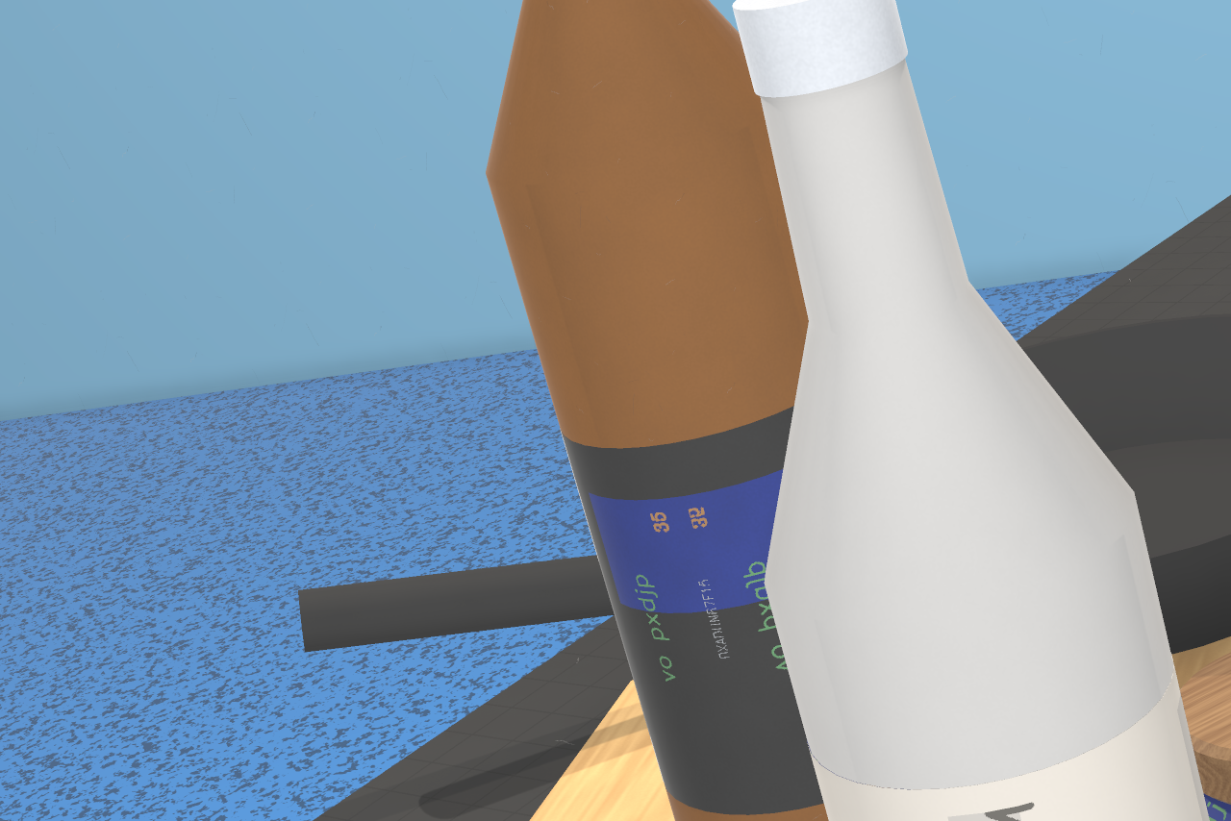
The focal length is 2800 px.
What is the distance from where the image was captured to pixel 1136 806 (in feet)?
1.79

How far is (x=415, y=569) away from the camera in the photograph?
3112 millimetres

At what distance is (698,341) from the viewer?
754 millimetres

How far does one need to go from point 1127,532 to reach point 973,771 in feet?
0.18

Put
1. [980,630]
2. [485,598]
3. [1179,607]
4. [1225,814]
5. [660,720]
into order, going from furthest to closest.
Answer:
1. [485,598]
2. [1179,607]
3. [660,720]
4. [1225,814]
5. [980,630]

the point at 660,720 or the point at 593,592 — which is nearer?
the point at 660,720

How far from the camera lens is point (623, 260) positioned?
0.75 m

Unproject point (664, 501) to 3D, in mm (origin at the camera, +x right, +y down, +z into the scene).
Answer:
(13, 25, 772)

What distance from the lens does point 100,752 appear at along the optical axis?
284.9cm

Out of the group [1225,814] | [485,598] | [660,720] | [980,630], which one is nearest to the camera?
[980,630]

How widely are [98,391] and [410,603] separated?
324.7 centimetres

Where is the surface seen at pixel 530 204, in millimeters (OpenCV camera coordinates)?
(-23, -56, 756)

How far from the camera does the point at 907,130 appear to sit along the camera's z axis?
20.74 inches

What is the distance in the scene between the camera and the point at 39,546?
3575 millimetres

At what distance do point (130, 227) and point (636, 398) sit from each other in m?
3.33

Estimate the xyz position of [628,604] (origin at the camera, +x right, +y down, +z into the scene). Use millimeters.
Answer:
(4, 55, 799)

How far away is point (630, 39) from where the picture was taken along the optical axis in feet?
2.44

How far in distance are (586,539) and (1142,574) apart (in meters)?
2.51

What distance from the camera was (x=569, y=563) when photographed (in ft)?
3.22

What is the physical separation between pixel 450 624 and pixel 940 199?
1.542 ft

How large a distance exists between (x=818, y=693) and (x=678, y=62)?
246mm

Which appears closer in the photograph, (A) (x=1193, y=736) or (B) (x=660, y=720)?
(A) (x=1193, y=736)

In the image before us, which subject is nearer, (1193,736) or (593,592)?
(1193,736)
